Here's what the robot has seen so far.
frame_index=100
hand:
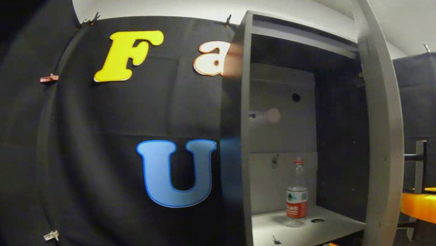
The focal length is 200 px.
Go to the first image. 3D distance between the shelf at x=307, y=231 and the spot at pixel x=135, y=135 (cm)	71
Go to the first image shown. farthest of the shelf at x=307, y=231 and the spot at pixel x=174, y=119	spot at pixel x=174, y=119
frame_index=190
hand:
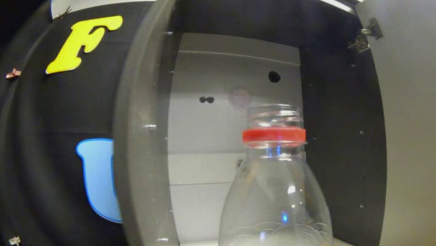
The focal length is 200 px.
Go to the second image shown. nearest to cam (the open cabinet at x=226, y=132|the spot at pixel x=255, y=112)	spot at pixel x=255, y=112
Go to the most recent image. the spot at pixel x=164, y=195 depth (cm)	33
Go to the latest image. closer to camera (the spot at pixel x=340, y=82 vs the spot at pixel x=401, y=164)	spot at pixel x=401, y=164
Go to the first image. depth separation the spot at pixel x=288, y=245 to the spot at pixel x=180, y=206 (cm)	39
